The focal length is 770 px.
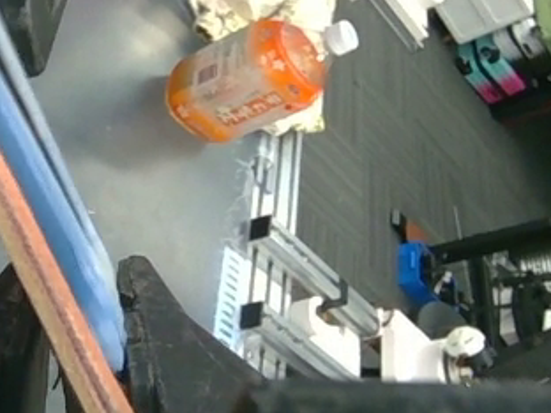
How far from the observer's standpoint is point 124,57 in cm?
79.3

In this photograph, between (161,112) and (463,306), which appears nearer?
(161,112)

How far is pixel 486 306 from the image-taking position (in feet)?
12.88

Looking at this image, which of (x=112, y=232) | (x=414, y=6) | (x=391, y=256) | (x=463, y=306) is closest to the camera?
(x=112, y=232)

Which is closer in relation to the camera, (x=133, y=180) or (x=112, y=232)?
(x=112, y=232)

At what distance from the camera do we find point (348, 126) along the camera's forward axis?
3.36 meters

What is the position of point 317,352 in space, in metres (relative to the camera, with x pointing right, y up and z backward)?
(0.041, -0.163, -0.906)

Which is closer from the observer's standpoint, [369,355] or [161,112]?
[161,112]

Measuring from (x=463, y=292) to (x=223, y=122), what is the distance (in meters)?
3.19

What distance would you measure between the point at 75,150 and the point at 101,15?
0.18m

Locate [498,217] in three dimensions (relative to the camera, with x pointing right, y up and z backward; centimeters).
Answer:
(120.3, -5.5, -469.7)

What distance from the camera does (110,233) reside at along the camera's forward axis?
0.70 metres

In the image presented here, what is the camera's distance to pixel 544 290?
390.0cm

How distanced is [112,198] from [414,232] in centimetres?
297.4

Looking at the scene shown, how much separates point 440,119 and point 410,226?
1087mm

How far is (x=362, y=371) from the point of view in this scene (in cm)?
103.1

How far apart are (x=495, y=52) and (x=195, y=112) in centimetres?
437.6

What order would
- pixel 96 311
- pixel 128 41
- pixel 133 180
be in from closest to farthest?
pixel 96 311, pixel 133 180, pixel 128 41

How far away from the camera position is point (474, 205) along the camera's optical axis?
4.42m

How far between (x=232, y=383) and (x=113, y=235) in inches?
25.04

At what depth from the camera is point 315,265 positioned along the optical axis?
3.147 feet

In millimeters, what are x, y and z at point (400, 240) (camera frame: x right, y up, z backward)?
(497, -140, -3441)

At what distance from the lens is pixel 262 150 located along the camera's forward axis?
0.98 meters
